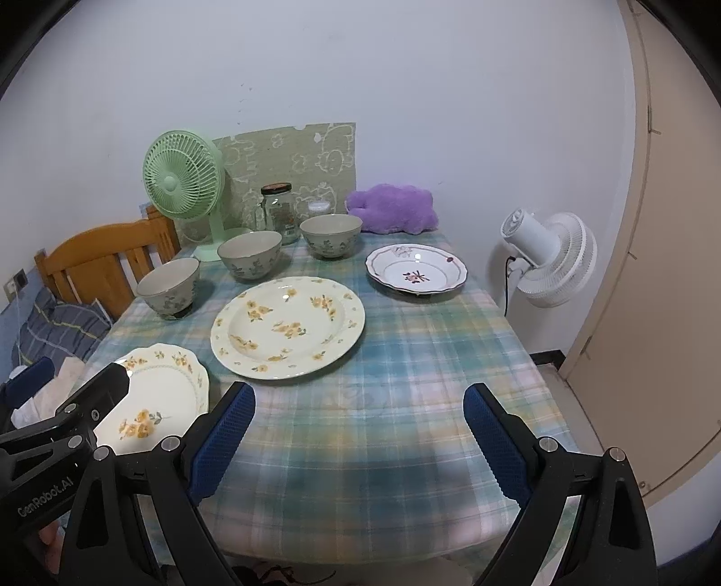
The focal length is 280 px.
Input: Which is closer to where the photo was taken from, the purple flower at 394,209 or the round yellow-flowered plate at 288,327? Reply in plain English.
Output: I'd say the round yellow-flowered plate.
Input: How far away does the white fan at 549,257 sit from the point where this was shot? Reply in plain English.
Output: It's 59.4 cm away.
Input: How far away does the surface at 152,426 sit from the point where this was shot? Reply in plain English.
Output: Estimated at 23.5 cm.
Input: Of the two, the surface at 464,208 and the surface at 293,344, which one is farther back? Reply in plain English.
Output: The surface at 464,208 is deeper.
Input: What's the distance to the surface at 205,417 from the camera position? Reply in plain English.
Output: Maybe 8.1 cm.
